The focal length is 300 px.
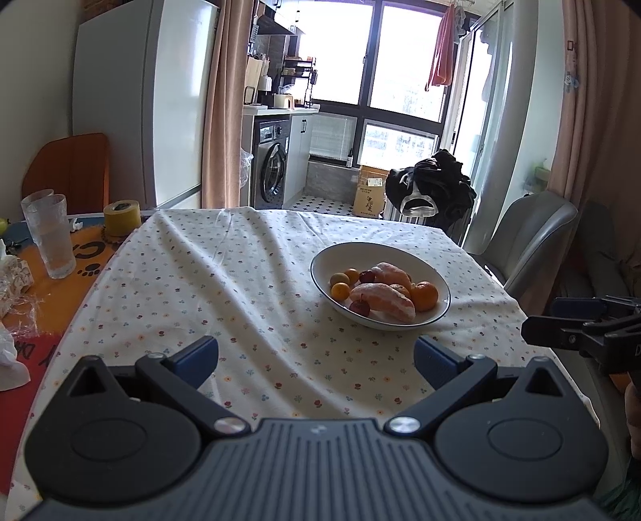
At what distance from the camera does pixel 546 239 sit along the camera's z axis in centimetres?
83.8

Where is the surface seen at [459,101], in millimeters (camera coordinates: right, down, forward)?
(1232, -1434, 2076)

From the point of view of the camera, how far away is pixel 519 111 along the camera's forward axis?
40.53 inches

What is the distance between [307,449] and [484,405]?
45mm

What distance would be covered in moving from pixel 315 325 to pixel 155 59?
1.013 metres

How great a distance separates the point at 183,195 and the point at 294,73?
2.119 m

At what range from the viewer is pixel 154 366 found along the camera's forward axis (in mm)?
80

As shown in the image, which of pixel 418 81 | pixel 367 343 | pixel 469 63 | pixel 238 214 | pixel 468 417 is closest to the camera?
pixel 468 417

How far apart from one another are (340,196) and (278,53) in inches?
65.45

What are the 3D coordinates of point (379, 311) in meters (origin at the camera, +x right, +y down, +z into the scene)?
(0.088, 0.062, 0.407)

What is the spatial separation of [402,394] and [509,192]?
4.521 ft

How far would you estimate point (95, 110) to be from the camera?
82.9 cm

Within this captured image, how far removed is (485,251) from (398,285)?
1189 millimetres

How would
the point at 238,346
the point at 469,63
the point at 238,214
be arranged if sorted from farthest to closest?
the point at 469,63
the point at 238,214
the point at 238,346

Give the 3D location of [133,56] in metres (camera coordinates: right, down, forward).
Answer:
(-0.658, -0.755, 0.709)

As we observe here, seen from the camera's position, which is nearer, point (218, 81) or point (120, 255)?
point (120, 255)

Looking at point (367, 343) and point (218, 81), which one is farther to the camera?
point (218, 81)

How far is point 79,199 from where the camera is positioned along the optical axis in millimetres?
844

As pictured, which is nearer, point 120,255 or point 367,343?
point 367,343

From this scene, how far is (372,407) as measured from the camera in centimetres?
28.0

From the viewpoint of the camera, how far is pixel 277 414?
0.261m

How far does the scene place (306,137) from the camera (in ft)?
8.590

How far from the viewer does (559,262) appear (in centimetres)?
108.2
